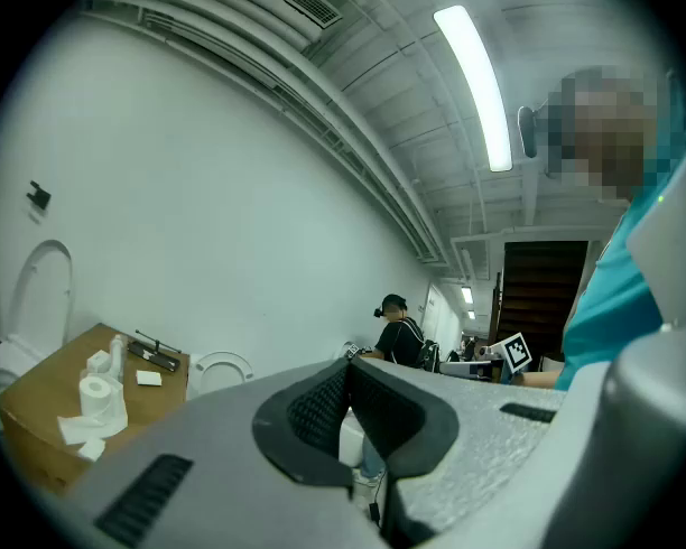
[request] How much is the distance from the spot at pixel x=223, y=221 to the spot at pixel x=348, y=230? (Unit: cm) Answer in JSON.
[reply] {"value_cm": 111.0}
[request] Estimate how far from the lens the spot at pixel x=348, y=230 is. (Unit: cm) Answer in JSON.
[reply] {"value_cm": 167.8}
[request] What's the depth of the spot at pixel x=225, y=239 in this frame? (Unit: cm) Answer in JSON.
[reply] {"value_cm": 94.7}
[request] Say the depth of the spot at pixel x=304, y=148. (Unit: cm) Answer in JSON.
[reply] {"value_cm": 130.5}
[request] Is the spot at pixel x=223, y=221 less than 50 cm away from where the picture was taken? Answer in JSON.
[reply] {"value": false}
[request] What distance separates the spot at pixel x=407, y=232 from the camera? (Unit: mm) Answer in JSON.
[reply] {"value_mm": 2235}
